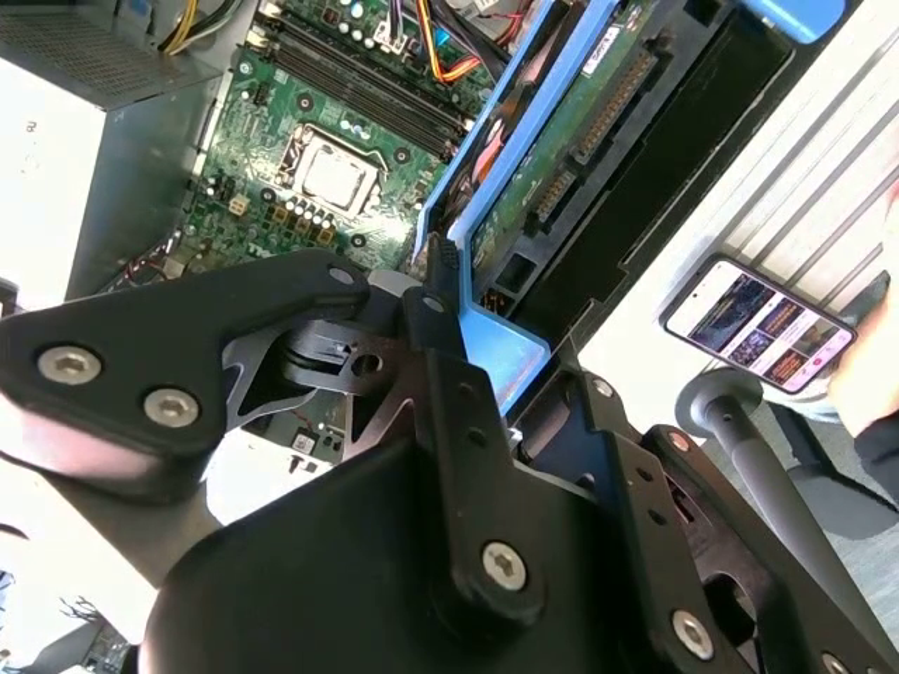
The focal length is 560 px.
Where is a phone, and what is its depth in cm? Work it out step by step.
Location: (735, 315)
Endpoints: (737, 367), (780, 286)
Span in pixels = √((780 - 737)² + (367 - 286)²) = 92 px
Physical span ≈ 8.0 cm
Depth = focal length · physical span / span in pixels = 560 · 8.0 / 92 = 48.7 cm
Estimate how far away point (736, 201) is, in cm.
43.1
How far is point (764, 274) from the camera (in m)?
0.462
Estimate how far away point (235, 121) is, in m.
0.389
